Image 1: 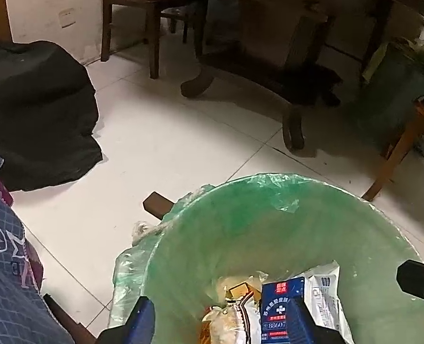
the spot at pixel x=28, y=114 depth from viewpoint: 87.0 cm.
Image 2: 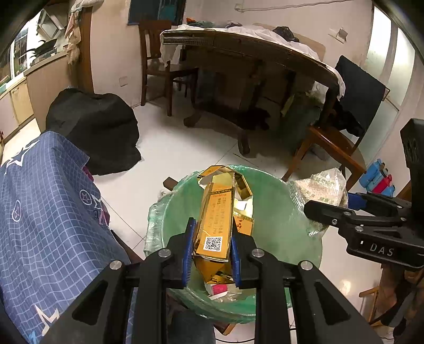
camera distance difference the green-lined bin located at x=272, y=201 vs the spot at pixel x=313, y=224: 15.5 cm.
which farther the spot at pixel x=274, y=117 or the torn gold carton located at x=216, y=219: The spot at pixel x=274, y=117.
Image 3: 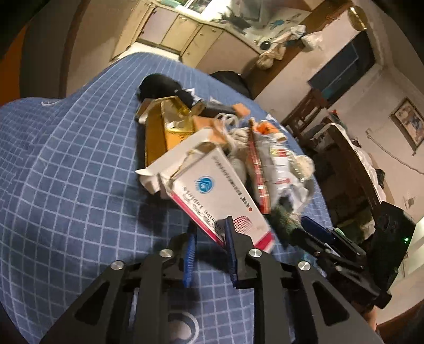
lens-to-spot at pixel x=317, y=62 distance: 103.4 cm.
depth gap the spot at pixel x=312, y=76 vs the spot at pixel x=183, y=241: 109.8 cm.
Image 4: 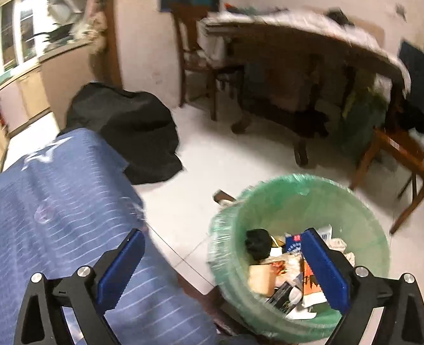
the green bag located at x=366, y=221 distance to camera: 23.1 cm.
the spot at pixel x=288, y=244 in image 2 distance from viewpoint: 25.9 cm.
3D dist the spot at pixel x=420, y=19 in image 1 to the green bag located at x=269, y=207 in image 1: 155.8 cm.
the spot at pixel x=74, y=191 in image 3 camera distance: 12.2 cm.
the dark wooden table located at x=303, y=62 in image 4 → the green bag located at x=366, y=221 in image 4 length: 66.5 cm.
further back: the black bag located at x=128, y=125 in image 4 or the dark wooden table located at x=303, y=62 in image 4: The black bag.
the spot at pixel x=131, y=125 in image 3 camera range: 20.4 cm.
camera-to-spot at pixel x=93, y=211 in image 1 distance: 79.6 cm.
